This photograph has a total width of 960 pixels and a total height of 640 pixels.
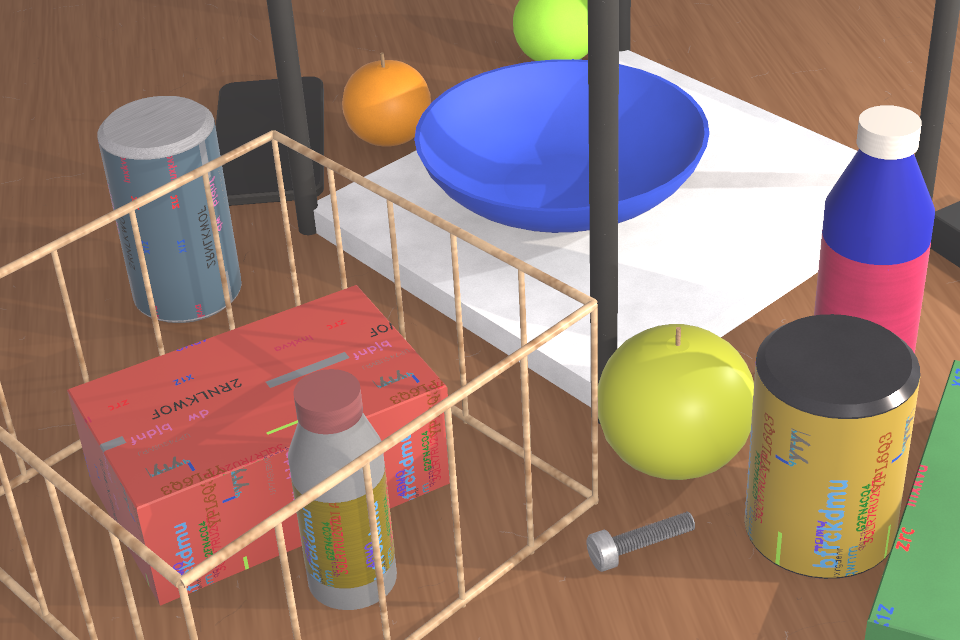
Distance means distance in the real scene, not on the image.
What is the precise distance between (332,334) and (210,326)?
147 millimetres

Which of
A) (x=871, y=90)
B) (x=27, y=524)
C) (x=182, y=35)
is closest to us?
(x=27, y=524)

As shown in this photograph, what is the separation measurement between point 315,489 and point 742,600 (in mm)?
232

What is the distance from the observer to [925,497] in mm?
770

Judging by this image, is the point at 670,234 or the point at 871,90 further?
the point at 871,90

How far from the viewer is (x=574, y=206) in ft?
3.32

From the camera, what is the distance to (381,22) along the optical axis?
127.0cm

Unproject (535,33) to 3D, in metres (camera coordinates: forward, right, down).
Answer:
(1.166, 0.040, -0.206)

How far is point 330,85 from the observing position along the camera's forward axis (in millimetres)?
1193

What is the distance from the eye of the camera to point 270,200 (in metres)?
1.07

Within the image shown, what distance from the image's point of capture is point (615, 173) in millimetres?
785

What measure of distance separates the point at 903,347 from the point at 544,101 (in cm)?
40.0

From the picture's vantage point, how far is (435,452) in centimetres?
83.0

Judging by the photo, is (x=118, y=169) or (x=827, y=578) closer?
(x=827, y=578)

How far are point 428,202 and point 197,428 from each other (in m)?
0.29

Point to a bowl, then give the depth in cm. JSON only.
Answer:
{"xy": [545, 143], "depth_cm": 107.1}

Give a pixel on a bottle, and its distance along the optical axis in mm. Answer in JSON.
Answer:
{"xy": [878, 228], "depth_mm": 804}

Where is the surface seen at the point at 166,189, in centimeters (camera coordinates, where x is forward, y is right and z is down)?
(85.0, -16.4, -6.8)

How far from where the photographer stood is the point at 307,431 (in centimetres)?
72.8
